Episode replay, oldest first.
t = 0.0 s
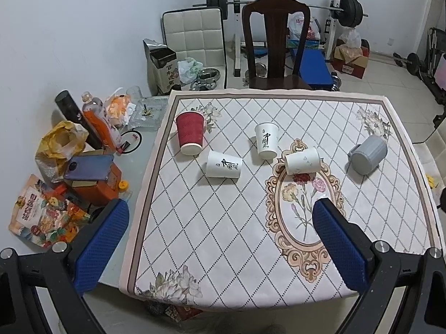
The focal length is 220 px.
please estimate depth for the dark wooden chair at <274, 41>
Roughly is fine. 1.26 m.
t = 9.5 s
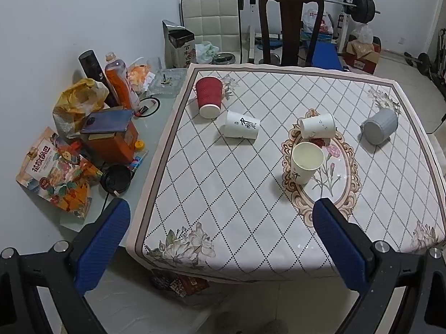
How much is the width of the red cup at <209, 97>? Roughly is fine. 0.08 m.
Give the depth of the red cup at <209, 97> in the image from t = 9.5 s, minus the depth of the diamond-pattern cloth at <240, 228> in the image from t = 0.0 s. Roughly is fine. 0.14 m.
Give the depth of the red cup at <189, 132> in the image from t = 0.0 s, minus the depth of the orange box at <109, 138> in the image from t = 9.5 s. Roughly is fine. 0.13 m.
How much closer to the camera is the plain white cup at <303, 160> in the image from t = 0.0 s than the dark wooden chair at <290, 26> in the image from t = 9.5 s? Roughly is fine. 0.70 m.
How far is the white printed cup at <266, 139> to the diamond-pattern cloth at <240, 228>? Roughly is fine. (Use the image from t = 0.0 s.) 0.25 m.
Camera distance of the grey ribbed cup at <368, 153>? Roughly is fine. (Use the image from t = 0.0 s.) 0.51 m.
